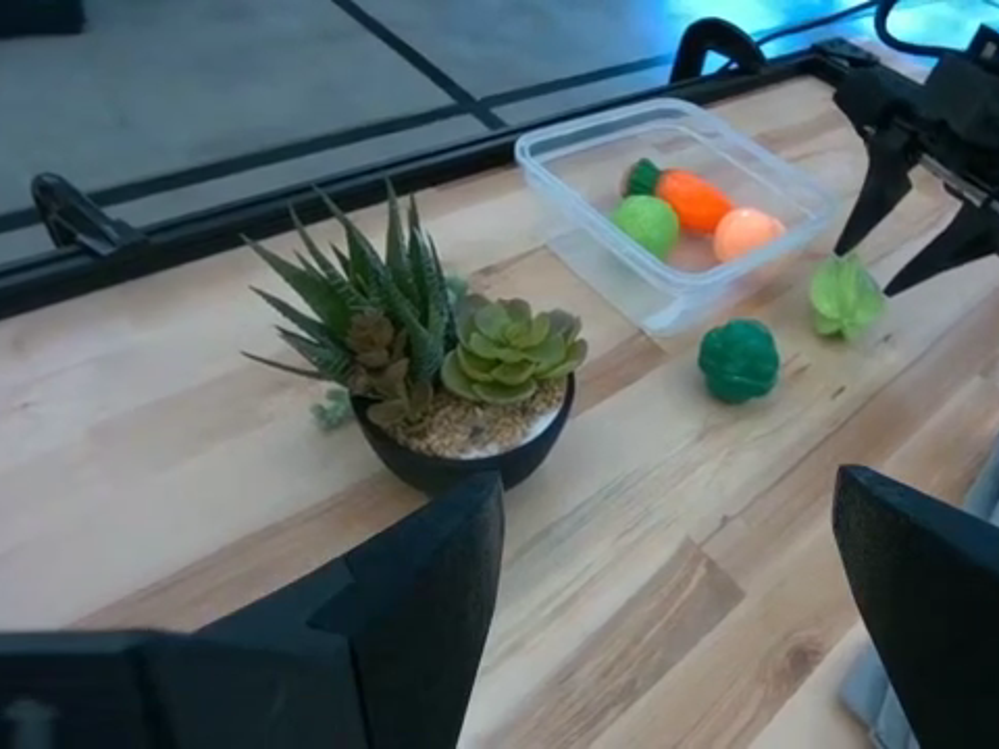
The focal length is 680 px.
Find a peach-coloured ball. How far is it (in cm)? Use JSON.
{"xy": [748, 227], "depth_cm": 45.3}
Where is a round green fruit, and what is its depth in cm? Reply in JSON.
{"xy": [737, 350], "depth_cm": 38.2}
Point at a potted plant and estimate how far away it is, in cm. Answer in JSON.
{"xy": [452, 363], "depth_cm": 29.3}
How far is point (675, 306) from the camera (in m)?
0.400
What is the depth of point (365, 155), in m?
2.030
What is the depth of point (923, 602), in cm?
8.0
